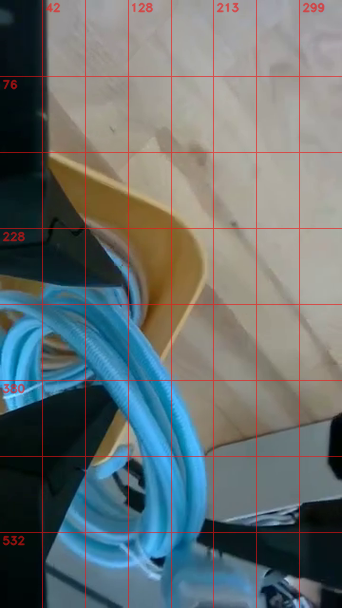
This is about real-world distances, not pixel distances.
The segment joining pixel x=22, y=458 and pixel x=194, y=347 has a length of 0.224 m.
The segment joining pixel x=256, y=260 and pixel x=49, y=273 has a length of 0.200 m.
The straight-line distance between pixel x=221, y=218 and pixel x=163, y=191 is 0.049 m.
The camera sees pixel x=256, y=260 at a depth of 0.250 m.
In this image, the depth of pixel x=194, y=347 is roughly 0.281 m.
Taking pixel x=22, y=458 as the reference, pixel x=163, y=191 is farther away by 0.164 m.
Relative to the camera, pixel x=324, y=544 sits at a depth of 0.108 m.
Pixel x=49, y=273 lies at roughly 0.082 m from the camera.
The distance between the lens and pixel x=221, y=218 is 0.236 m.
